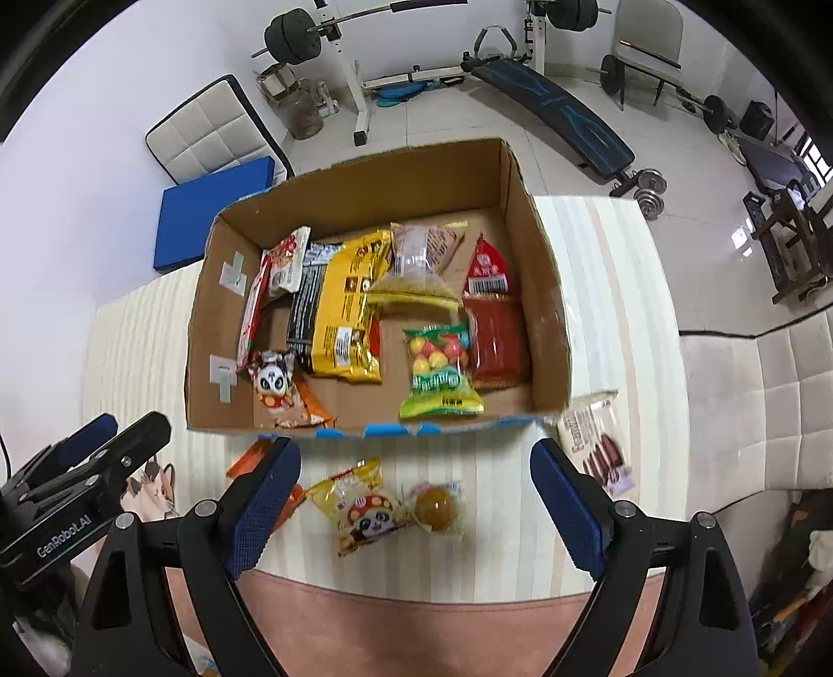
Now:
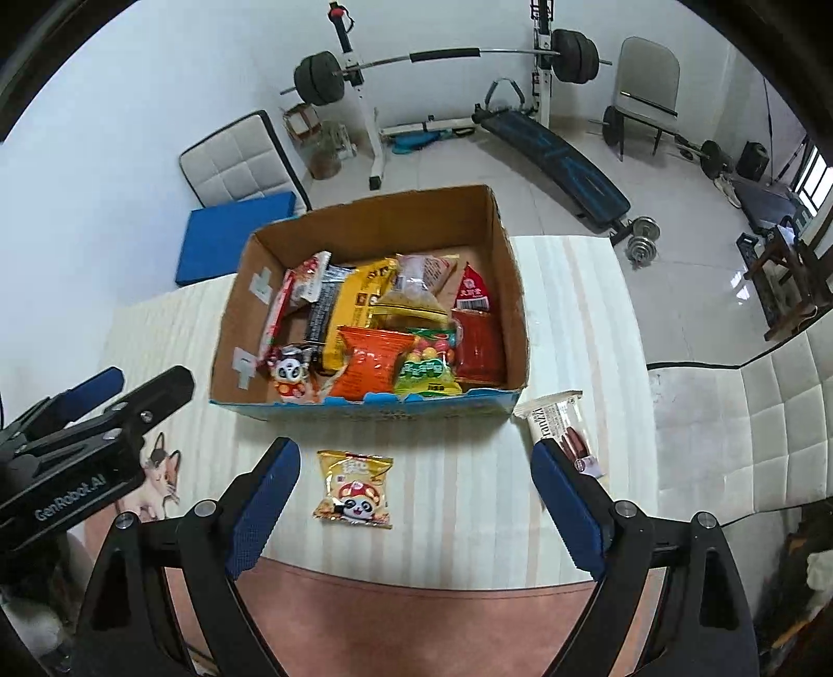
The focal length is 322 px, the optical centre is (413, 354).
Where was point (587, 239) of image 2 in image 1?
[613, 204]
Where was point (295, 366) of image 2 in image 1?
[278, 376]
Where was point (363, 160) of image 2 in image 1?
[346, 115]
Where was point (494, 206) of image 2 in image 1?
[514, 165]
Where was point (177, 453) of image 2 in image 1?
[170, 467]
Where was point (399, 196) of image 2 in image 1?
[391, 155]
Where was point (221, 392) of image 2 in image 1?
[199, 415]
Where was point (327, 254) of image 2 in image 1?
[306, 230]
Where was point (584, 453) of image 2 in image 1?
[619, 462]
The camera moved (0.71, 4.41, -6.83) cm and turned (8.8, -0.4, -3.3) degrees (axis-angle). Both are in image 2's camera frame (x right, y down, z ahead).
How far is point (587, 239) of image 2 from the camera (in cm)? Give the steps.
Match in image 1: (613, 204)
Lens distortion: too large to triangulate
Depth: about 41.8 cm
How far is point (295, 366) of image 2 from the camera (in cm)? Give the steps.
Match in image 1: (278, 376)
Lens distortion: too large to triangulate
Depth: about 35.9 cm
